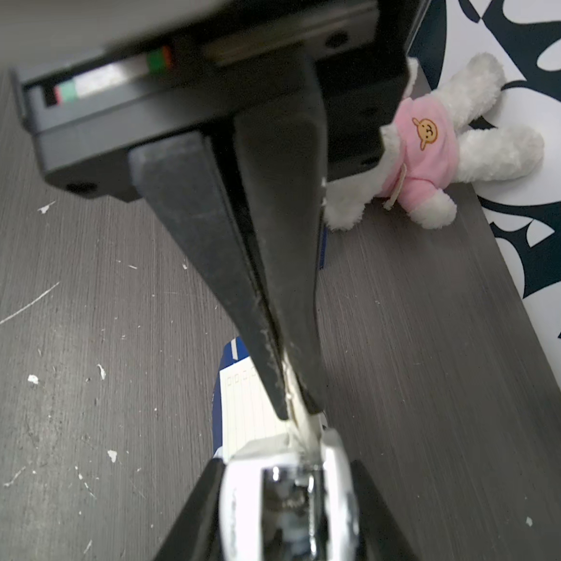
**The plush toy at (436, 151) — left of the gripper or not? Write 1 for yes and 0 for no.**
0

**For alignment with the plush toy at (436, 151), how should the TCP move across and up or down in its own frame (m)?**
The gripper should go 0.178m right and 0.053m up.

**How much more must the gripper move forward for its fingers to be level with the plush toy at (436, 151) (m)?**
The plush toy at (436, 151): 0.388m.

